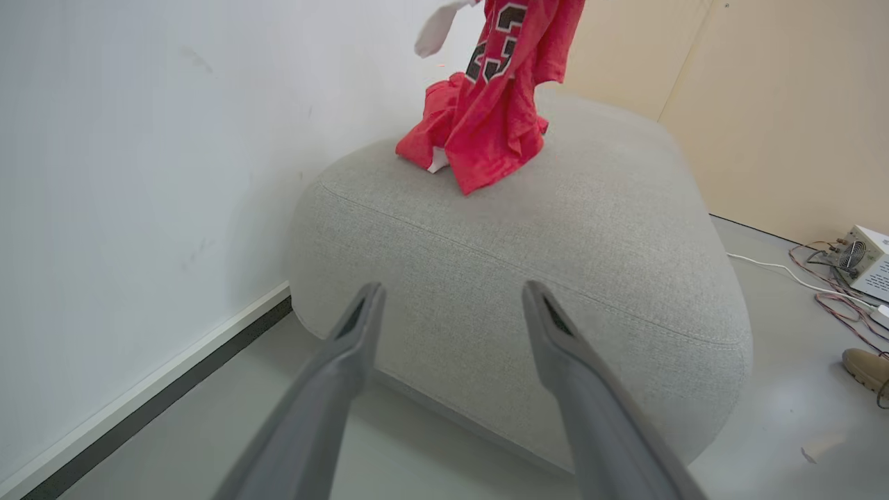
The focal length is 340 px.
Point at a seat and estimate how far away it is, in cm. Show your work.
Pixel: (521, 229)
Endpoints: (331, 165), (750, 367)
Size in pixels = √((750 - 331)² + (367 - 165)²) = 465 px
Physical size ≈ 50.6 cm
Depth = focal length × physical size / size in pixels = 340 × 50.6 / 465 = 37.0 cm
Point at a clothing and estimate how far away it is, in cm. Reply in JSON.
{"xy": [493, 112], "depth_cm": 38.1}
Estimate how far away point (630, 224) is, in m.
0.383
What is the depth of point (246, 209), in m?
0.485
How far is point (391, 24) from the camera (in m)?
0.611
